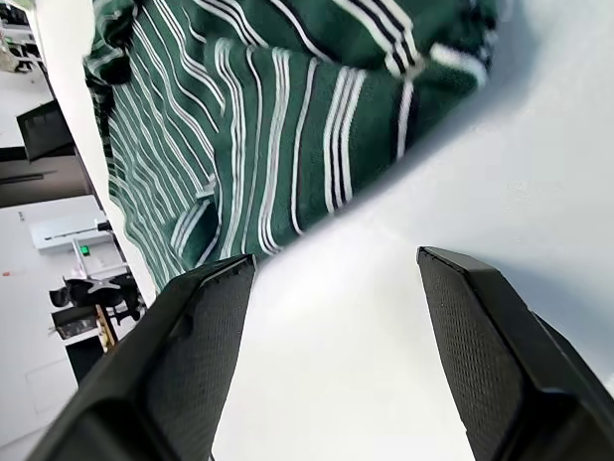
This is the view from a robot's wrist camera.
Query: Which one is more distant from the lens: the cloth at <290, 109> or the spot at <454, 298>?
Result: The cloth at <290, 109>.
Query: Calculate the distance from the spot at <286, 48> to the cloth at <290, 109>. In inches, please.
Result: 0.9 inches.
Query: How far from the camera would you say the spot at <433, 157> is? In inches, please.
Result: 3.7 inches.
